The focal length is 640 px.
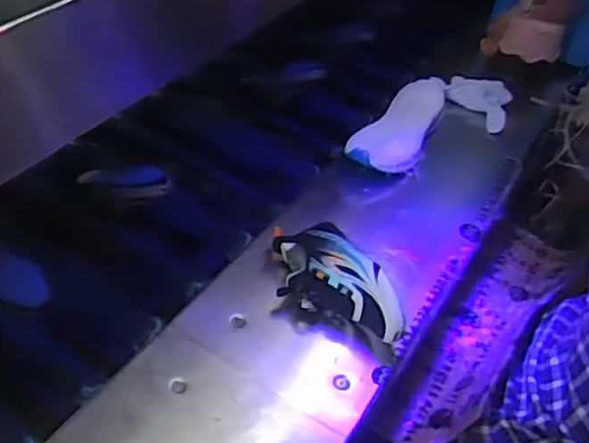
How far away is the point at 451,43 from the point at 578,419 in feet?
2.936

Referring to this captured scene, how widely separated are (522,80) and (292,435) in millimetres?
850

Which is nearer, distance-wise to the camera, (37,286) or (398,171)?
(37,286)

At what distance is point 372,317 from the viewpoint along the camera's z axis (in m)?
0.728

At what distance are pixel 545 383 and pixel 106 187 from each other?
621mm

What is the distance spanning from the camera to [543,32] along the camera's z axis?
1.169 metres

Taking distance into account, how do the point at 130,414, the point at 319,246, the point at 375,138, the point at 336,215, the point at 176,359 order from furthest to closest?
1. the point at 375,138
2. the point at 336,215
3. the point at 319,246
4. the point at 176,359
5. the point at 130,414

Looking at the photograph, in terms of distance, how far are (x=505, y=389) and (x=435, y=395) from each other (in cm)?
10.8

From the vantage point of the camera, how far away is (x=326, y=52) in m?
1.241

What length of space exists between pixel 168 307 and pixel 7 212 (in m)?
0.242

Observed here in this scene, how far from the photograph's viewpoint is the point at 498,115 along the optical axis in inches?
44.55

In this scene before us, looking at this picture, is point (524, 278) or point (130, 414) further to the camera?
point (524, 278)

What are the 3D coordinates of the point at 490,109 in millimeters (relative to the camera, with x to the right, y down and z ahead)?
(350, -199, 1142)

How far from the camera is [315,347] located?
2.423ft

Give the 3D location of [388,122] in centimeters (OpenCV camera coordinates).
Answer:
(15.4, -16.2, 105.1)

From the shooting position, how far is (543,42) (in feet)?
3.860

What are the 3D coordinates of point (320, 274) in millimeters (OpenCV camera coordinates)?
(30, 62, 740)

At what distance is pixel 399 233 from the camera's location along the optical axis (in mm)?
902

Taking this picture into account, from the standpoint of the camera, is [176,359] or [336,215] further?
[336,215]

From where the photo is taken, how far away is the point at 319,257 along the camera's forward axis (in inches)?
29.62

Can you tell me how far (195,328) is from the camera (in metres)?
0.724

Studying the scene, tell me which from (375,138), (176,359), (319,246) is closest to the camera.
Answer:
(176,359)

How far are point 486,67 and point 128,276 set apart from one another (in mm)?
817
